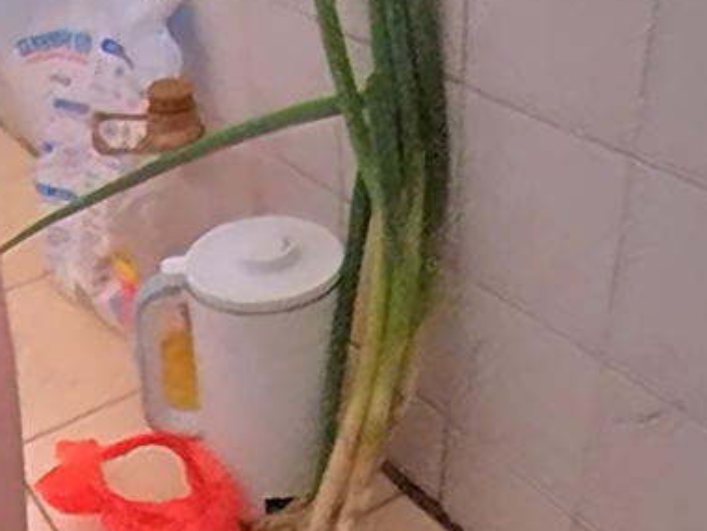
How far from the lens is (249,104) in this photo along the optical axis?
1116 mm

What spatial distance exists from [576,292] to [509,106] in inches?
5.50

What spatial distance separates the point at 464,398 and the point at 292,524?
18.9 centimetres

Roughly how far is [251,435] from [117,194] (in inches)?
10.52

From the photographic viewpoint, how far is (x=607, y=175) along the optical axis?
70.9cm

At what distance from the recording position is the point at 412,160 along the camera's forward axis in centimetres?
84.4

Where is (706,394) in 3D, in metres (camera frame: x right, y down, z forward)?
(0.222, 0.083, 0.686)

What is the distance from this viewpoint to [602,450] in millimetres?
781

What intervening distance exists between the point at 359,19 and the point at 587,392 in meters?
0.337

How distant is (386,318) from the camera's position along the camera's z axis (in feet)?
2.895

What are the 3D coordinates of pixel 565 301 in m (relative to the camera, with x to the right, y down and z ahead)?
(0.149, 0.027, 0.768)

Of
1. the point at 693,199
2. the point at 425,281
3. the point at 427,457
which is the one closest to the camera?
the point at 693,199

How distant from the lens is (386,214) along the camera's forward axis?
86.3 centimetres

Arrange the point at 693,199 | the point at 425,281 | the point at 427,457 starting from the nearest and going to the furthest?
1. the point at 693,199
2. the point at 425,281
3. the point at 427,457

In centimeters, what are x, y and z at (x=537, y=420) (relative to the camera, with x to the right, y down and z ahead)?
(14.4, 12.3, 83.7)

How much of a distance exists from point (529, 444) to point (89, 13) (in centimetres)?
79.7

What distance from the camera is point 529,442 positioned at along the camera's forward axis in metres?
0.857

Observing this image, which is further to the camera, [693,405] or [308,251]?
[308,251]

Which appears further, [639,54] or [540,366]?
[540,366]

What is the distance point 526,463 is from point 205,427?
0.298 metres

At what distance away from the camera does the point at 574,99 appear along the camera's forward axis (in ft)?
2.403

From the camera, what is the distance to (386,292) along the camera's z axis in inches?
34.62

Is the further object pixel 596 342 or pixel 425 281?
pixel 425 281
